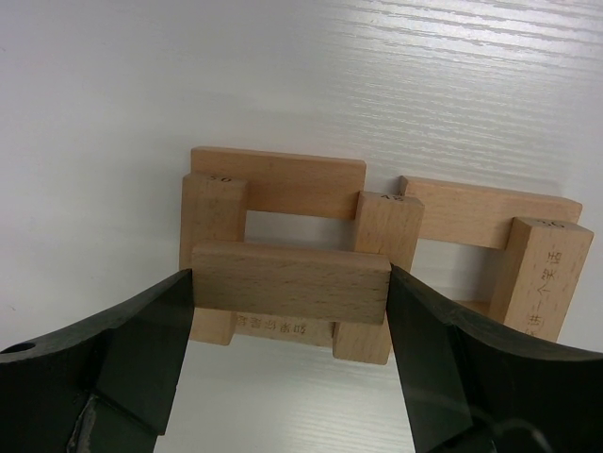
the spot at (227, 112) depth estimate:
0.17 meters.
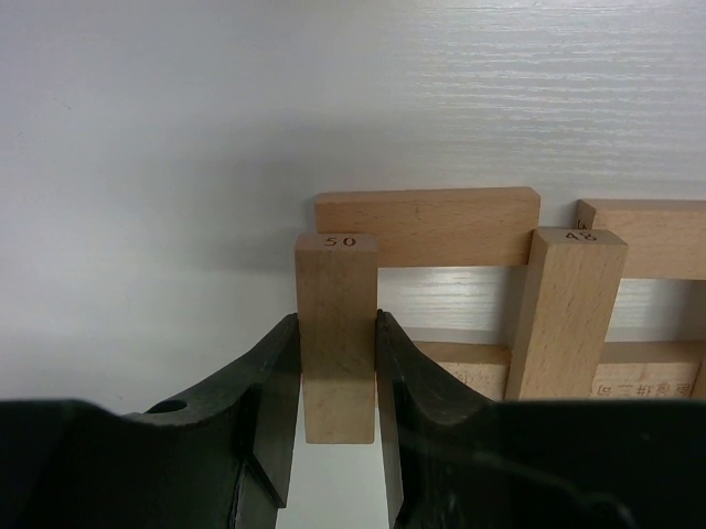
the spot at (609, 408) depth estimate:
0.03 meters.
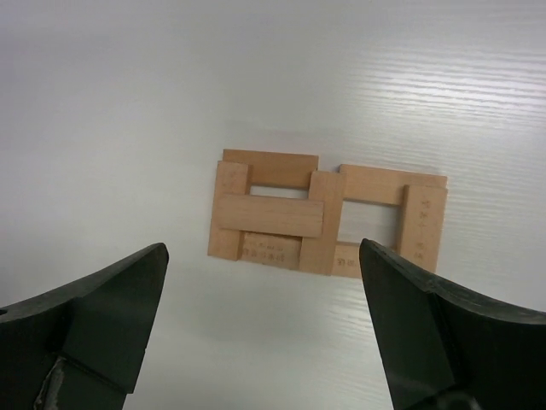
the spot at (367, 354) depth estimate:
0.27 meters.
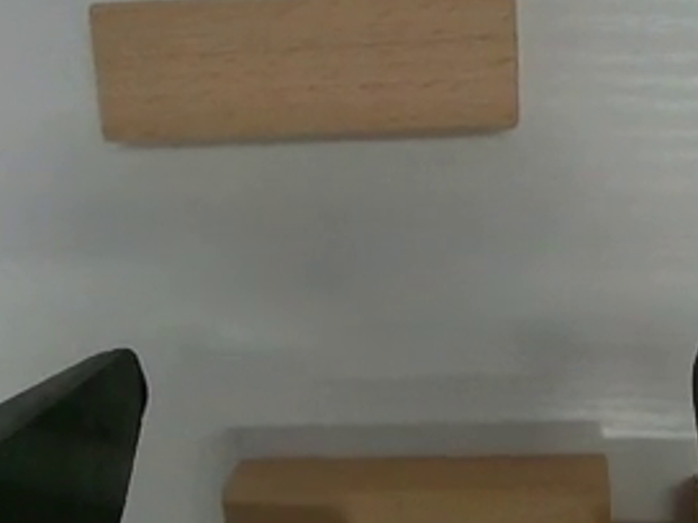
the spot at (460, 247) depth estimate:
0.19 meters.
